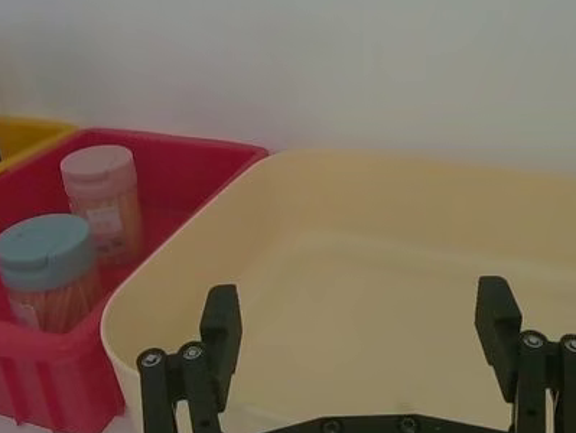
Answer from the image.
Estimate the camera's range to the spot at (51, 49).

49.2 cm.

Judging by depth only, is the spot at (238, 251) nearer to the viewer than the spot at (510, 345)? Write 1 for yes and 0 for no.

0

The spot at (358, 45) is how far from the camera?

Its depth is about 39.8 cm.

What depth does the camera see the spot at (262, 198) at?

Depth: 41.4 cm.

Compute the depth of the spot at (114, 225) in camera coordinates.

About 41.5 cm.

What's the depth of the spot at (381, 36) in this frame?

The spot at (381, 36) sits about 38.9 cm away.

